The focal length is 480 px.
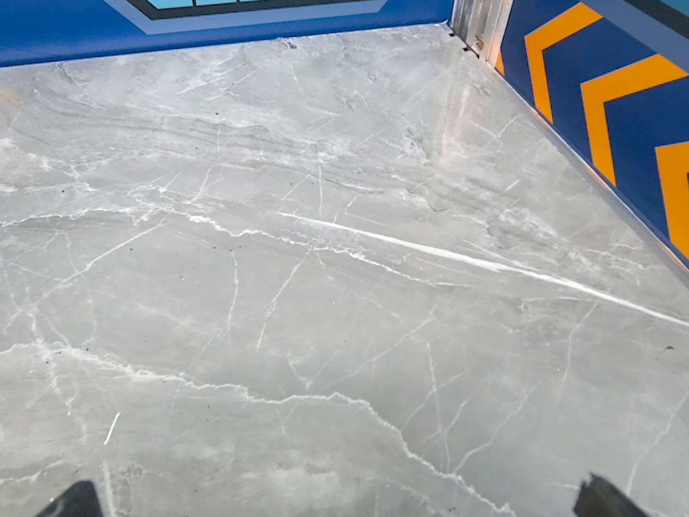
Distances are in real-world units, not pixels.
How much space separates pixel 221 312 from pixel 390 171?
0.13m

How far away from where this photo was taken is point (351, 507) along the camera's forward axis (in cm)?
17.6

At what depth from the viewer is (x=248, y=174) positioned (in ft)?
0.94

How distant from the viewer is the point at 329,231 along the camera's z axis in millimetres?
261

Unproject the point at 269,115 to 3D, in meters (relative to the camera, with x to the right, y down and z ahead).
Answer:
(-0.053, -0.095, 0.330)

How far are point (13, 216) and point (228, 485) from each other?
0.19 meters

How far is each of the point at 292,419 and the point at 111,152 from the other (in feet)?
0.67

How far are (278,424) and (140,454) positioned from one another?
0.05m

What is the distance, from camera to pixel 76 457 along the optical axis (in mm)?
182

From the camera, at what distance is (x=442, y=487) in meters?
0.18

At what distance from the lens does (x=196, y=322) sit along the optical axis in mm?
221

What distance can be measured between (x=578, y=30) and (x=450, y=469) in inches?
13.37

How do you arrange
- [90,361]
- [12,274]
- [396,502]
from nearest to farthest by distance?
[396,502] → [90,361] → [12,274]

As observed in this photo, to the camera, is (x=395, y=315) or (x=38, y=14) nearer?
(x=395, y=315)

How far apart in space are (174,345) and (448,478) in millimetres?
125

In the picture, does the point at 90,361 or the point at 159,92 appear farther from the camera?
the point at 159,92

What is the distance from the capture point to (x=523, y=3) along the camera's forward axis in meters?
0.42

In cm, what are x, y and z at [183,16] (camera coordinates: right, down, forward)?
(-14.1, -19.8, 40.5)

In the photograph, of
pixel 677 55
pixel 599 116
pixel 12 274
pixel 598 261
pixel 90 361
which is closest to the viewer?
pixel 90 361

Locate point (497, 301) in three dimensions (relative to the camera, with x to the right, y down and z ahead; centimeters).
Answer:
(7.4, 1.9, 23.6)

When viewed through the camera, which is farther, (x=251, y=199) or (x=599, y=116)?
(x=599, y=116)

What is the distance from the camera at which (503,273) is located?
0.813 feet

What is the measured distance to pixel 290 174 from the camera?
290 millimetres
